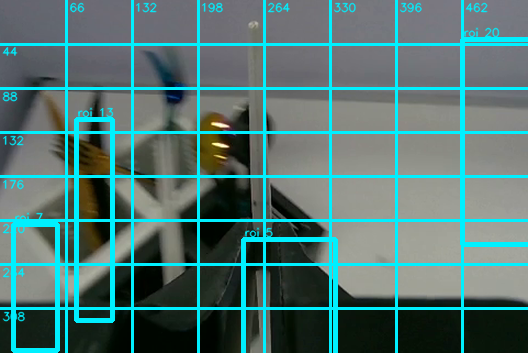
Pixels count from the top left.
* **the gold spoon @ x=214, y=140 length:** 5.1 cm.
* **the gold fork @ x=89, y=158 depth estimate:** 38.5 cm.
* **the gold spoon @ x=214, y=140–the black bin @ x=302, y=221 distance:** 11.0 cm.
